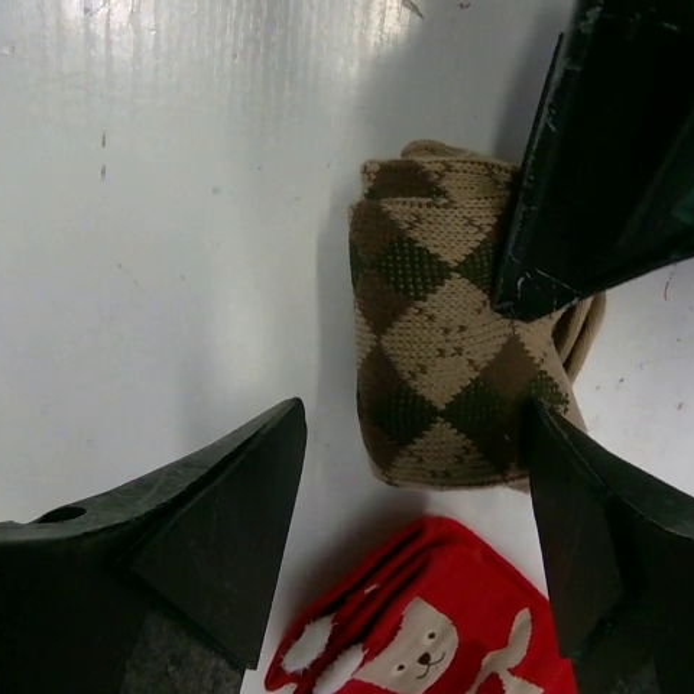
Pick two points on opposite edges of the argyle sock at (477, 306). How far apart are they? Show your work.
Actual span: about 8.1 cm
Endpoints: (477, 153), (477, 487)
Span in the image = 487 - 153 = 334 px
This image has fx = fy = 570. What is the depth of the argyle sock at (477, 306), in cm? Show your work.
Distance = focal length * actual span / span in the image = 570 * 8.1 / 334 = 13.8 cm
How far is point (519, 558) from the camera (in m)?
0.222
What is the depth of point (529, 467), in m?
0.141
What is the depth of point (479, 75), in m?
0.165
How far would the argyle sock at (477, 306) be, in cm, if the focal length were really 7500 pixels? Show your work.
Distance = focal length * actual span / span in the image = 7500 * 8.1 / 334 = 181.9 cm
